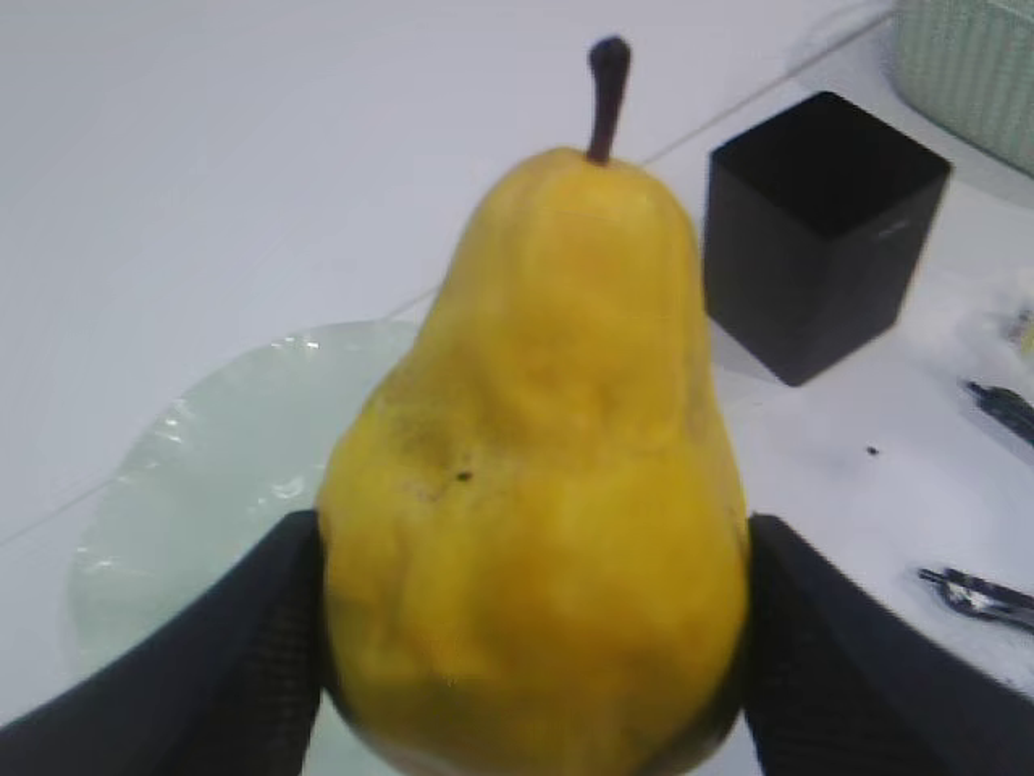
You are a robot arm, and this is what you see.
Operator: Quick check: width of the matte black square pen holder at (824, 198)? Measure in mm.
Robot: Looks like 100 millimetres.
Operator: From the camera, how far is the matte black square pen holder at (824, 198)? Measure in mm.
Robot: Approximately 331 millimetres.
